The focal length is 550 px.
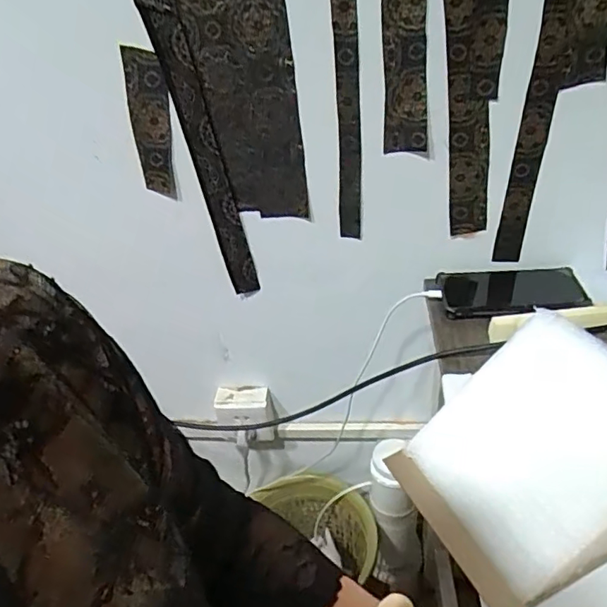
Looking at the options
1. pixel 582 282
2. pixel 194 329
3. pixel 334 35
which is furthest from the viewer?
pixel 194 329

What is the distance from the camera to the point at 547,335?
18.96 inches

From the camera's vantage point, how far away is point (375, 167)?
66.9 cm

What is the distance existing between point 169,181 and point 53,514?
0.542 metres

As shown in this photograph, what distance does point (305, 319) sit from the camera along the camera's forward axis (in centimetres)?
80.9

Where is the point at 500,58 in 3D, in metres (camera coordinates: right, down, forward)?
(0.213, -0.264, 0.598)

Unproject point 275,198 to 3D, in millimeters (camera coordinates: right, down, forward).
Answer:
(-35, -133, 701)

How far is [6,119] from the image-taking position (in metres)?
0.740

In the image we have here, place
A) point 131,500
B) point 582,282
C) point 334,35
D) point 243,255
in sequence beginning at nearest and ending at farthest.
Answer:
point 131,500 → point 334,35 → point 582,282 → point 243,255

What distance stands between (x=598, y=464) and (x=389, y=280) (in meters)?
0.375

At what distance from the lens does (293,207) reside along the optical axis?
0.706 metres

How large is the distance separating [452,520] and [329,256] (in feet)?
1.258

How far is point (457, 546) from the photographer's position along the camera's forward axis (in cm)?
44.3

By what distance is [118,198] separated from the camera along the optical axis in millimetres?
744

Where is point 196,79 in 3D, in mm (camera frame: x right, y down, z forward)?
(-119, -250, 617)

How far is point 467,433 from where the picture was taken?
0.497 meters

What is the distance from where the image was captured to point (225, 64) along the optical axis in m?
0.603

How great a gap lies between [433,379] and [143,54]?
2.032 ft

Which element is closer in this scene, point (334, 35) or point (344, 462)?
point (334, 35)

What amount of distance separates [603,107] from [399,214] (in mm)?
249

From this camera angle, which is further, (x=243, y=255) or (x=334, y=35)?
(x=243, y=255)

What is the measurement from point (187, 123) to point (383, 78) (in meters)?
0.230

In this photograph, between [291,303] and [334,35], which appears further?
[291,303]
